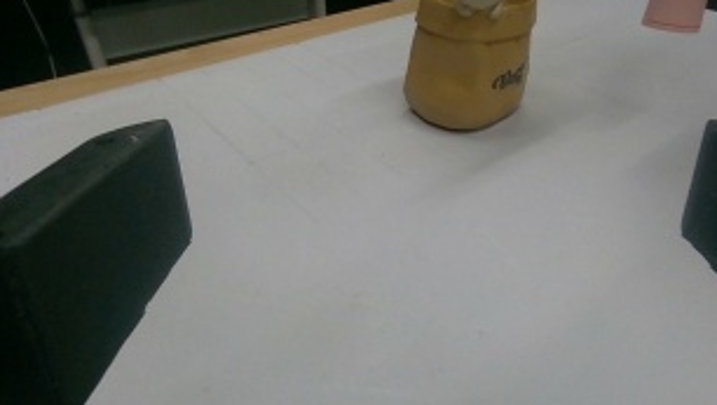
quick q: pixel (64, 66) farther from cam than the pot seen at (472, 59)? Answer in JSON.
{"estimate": true}
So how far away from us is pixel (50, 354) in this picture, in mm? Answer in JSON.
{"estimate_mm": 65}
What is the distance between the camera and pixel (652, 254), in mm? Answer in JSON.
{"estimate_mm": 228}
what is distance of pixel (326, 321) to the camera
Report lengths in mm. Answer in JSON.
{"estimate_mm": 208}
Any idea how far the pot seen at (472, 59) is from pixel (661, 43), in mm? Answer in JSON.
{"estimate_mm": 271}
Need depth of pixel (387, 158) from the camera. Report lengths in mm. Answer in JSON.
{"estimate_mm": 301}
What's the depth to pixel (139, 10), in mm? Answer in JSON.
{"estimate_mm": 1626}
